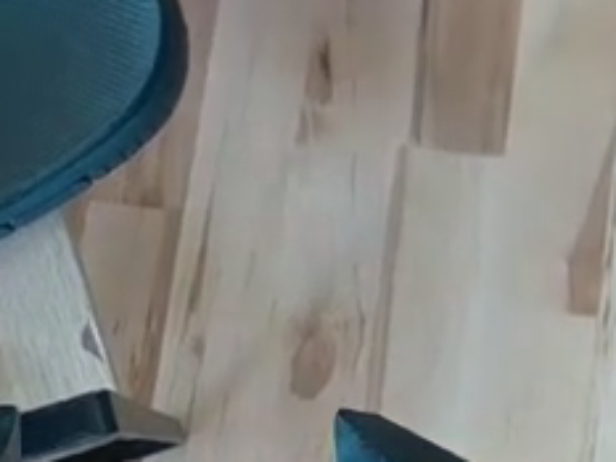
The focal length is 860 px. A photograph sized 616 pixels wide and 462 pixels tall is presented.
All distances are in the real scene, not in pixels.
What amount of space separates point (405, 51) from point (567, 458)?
0.606 ft

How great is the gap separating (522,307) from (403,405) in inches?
2.50

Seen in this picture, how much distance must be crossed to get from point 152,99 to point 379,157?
193 mm

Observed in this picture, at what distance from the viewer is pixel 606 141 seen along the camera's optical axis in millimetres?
398

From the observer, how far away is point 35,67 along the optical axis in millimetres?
209

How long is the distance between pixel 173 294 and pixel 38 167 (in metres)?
0.174

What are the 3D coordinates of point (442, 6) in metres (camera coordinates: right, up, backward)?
(0.056, 0.098, -0.409)

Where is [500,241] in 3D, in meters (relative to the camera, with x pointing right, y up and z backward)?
(0.078, -0.005, -0.386)

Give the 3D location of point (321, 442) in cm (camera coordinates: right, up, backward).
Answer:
(0.5, -8.9, -36.3)

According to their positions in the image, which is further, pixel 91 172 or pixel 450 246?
pixel 450 246

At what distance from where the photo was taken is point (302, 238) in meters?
0.383

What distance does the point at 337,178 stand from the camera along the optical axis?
389 mm

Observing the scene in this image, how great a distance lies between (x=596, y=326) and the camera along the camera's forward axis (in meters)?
0.381

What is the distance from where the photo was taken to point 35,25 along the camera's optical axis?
0.210m

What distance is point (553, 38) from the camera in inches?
16.05

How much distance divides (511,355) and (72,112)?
0.234m

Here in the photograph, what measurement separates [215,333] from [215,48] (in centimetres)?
13.1

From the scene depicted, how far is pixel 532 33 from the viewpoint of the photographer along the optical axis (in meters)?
0.408

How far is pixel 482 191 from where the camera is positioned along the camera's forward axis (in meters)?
0.391

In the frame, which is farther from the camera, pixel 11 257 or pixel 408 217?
pixel 408 217

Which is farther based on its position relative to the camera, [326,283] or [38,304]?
[326,283]
